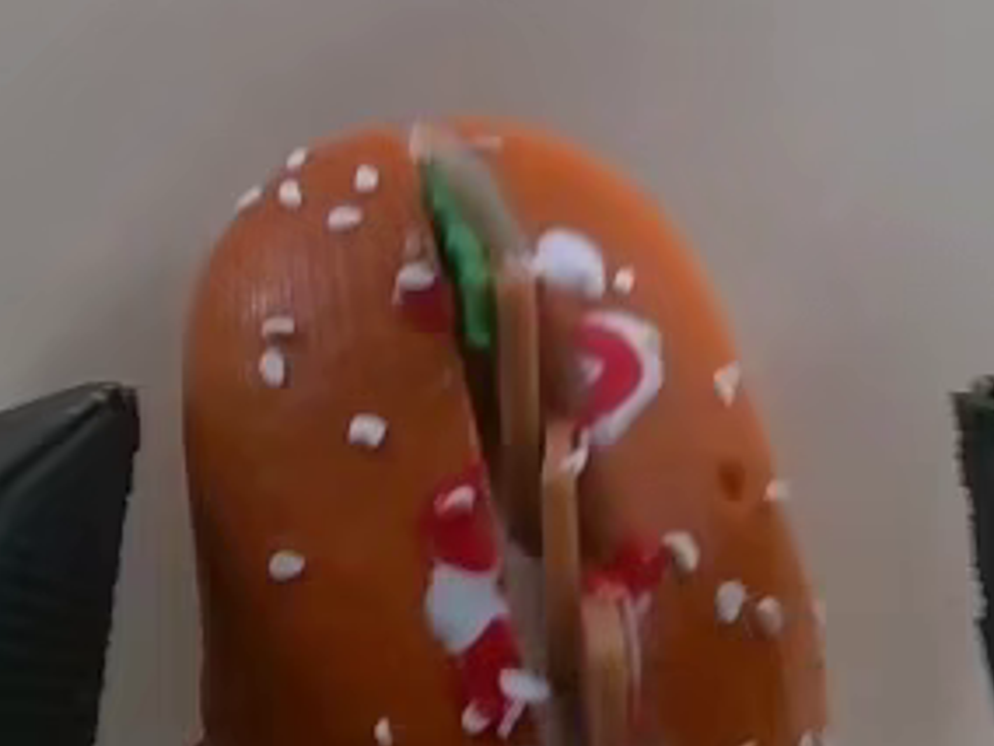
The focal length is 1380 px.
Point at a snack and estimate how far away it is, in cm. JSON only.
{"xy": [516, 716], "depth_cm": 8.8}
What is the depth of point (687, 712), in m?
0.092
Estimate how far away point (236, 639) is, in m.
0.094
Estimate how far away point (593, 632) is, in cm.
8.8
